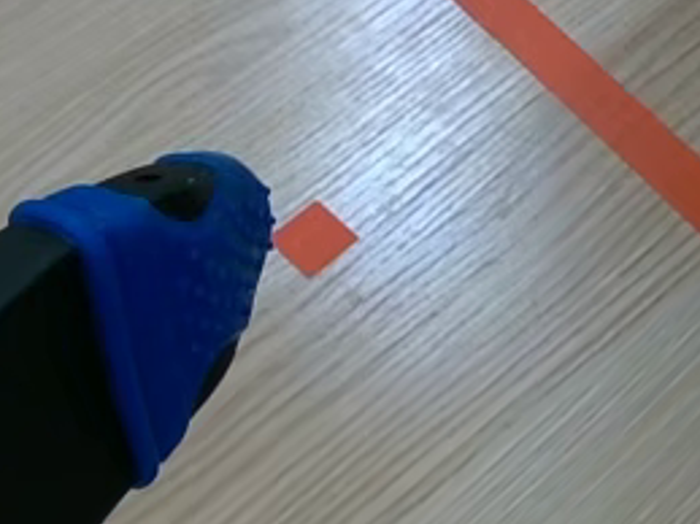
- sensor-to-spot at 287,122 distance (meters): 0.35
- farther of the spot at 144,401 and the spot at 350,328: spot at 350,328
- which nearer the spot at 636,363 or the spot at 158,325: spot at 158,325
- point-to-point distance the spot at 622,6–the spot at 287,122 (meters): 0.12
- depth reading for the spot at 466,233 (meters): 0.33
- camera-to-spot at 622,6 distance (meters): 0.36
